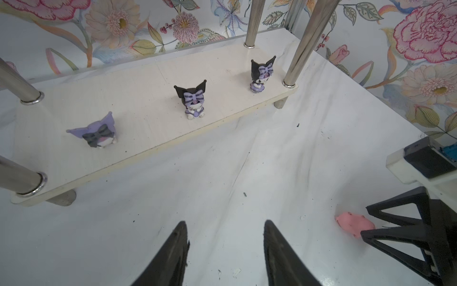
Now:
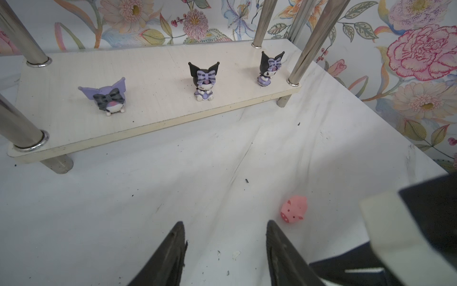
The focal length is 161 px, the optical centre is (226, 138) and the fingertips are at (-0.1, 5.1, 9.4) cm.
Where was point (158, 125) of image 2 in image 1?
[151, 151]
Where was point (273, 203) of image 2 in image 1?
[272, 214]
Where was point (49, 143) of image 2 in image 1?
[48, 185]
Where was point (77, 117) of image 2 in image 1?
[72, 153]
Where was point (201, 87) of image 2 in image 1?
[190, 107]
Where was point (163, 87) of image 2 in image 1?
[153, 109]
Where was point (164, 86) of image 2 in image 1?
[154, 107]
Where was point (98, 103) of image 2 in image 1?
[88, 142]
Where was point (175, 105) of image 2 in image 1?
[166, 127]
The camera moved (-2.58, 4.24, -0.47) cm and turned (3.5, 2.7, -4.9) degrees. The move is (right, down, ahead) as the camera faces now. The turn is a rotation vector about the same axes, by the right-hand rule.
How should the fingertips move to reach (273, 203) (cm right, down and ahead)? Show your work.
Match in image 1: (272, 214)
Lens distortion: small
With the camera's turn undone = (272, 214) rotated by (-3.5, -2.7, 4.9) degrees = (258, 229)
Disparity in y = 229 - 203 = 26 px
Pixels from centre = 229 - 138 = 91 px
Depth = (focal length · move down - pixels from centre · move ahead) / disparity = (161 · 4.24 - 91 · (-0.47)) / 26 = (682.64 - (-42.77)) / 26 = 725.41 / 26 = 27.9 cm
Right of the camera ≈ 8.2 cm
Down from the camera ≈ 10.4 cm
Offset = (right, down, depth) - fingertips = (8.2, 10.4, 27.9) - (-0.1, 5.1, 9.4) = (8.3, 5.3, 18.5) cm
Between the fingers? no
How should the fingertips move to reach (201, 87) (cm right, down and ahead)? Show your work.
Match in image 1: (190, 107)
Lens distortion: small, but non-square pixels can throw off triangulation
Depth by eye ≈ 26.6 cm
Right of the camera ≈ -4.1 cm
Down from the camera ≈ -7.8 cm
Offset = (right, down, depth) - fingertips = (-4.1, -7.8, 26.6) - (-0.1, 5.1, 9.4) = (-4.0, -12.9, 17.2) cm
Between the fingers? no
